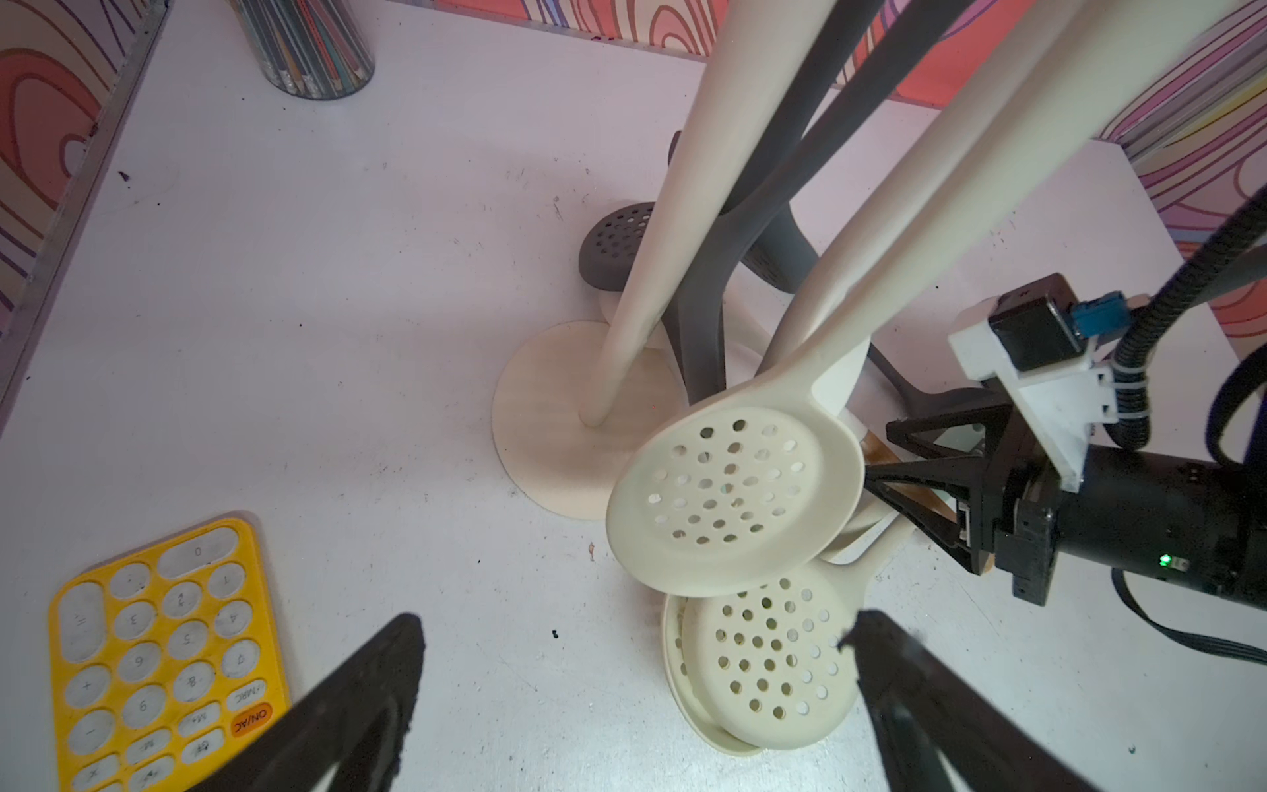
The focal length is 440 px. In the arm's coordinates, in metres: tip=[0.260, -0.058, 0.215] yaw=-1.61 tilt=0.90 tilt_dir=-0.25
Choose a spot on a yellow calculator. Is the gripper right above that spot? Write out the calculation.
Yellow calculator: at (169, 680)
Spot straight below the gripper: (556, 609)
Offset right in the image: about -0.186 m
Offset up in the image: about -0.027 m
Image right, in the arm's axes = (cos(yaw), sin(yaw)) = (cos(-1.61), sin(-1.61)) = (-0.039, -0.999)
Image up, in the arm's axes = (-sin(yaw), cos(yaw)) = (0.999, -0.039)
Move = offset right * image right + offset up * image up = -0.186 * (-0.039, -0.999) + (-0.027) * (0.999, -0.039) = (-0.020, 0.187) m
New position = tip + move = (0.260, -0.058) + (-0.020, 0.187) = (0.240, 0.129) m
Distance to move = sqrt((-0.020)^2 + 0.187^2) = 0.188 m
Lined up (within 0.02 m)? 0.188 >= 0.02, so no
